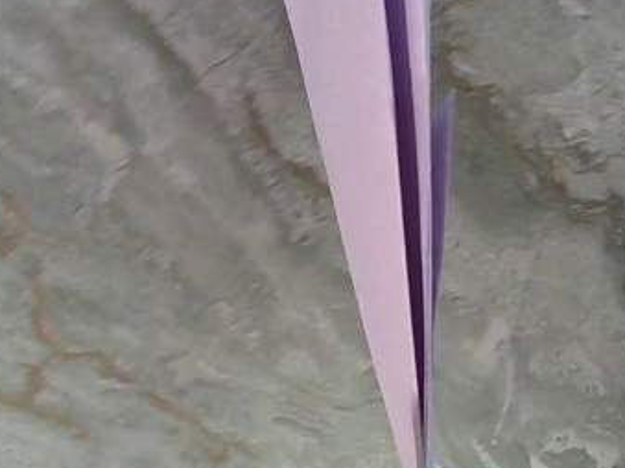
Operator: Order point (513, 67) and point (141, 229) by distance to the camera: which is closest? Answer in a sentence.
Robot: From the camera's viewpoint, the closer of point (513, 67) and point (141, 229) is point (141, 229).
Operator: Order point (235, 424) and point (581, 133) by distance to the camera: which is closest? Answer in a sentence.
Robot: From the camera's viewpoint, the closer of point (235, 424) and point (581, 133) is point (235, 424).
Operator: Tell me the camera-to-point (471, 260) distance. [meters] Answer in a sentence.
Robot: Point (471, 260) appears at a camera distance of 0.237m.
